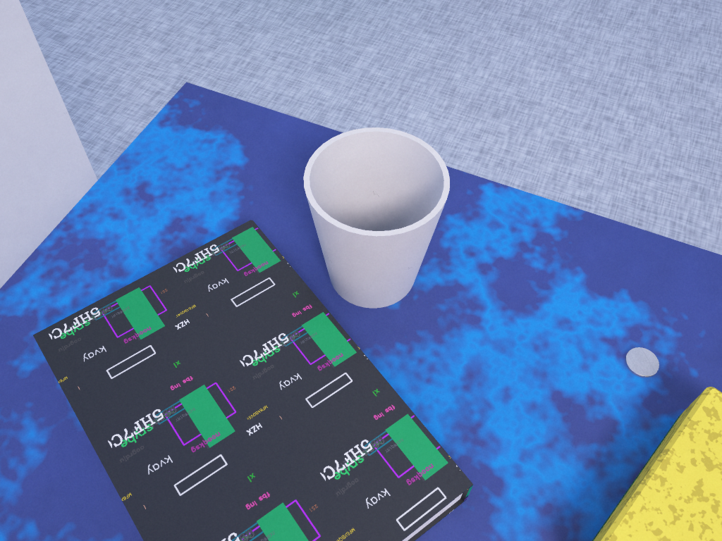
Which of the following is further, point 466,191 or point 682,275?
point 466,191

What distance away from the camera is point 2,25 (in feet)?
1.75

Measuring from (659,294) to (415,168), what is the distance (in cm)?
16.6

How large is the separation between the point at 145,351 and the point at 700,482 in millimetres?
270

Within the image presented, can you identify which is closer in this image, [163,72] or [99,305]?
[99,305]

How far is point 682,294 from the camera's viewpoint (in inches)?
16.07

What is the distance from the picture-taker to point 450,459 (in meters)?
0.32

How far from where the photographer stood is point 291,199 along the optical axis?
0.45 metres

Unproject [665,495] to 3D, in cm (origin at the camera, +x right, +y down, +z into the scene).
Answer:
(13.3, 9.9, 30.2)

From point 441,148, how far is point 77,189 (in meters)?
0.84

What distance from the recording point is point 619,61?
5.051 feet

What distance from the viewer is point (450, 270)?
0.42 m

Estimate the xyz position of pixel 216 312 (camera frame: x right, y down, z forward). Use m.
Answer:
(-0.077, 0.022, 0.368)

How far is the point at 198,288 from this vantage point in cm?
37.7

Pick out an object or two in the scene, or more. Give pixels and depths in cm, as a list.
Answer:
- coin [641,362]: 37.9 cm

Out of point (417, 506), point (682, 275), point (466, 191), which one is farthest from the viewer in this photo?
point (466, 191)

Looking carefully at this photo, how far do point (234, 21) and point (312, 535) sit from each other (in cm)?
150.2

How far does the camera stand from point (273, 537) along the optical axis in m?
0.30
